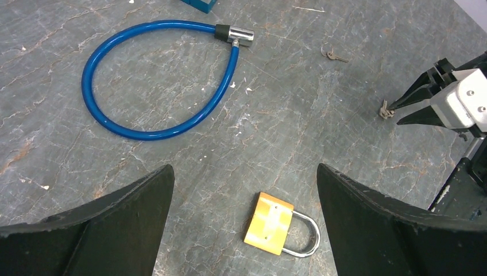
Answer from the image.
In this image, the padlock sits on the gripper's right.
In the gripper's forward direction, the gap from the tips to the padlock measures 3.5 centimetres.
